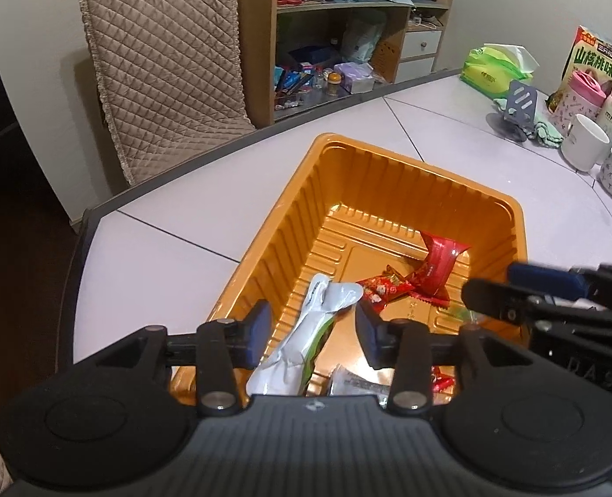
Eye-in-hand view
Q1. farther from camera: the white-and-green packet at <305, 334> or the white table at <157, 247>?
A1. The white table.

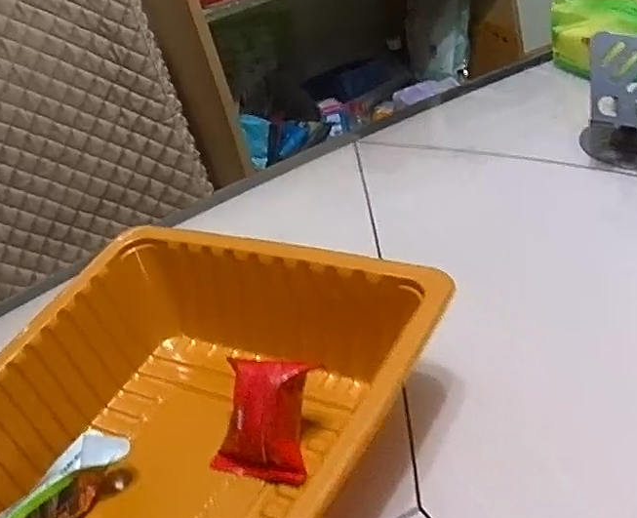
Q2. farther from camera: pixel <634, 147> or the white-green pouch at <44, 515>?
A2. Pixel <634, 147>.

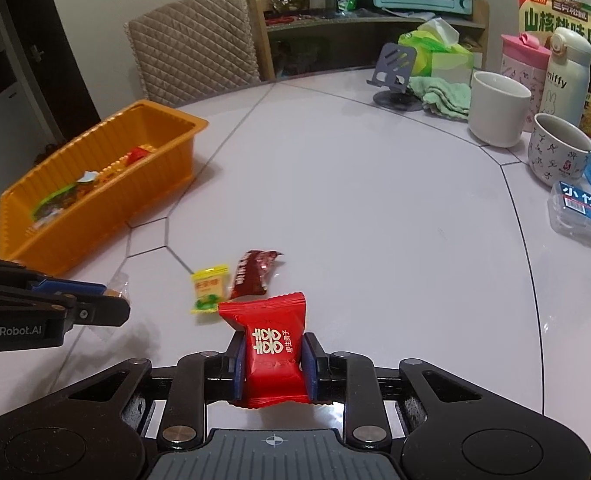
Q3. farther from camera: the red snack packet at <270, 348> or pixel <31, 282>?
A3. Pixel <31, 282>.

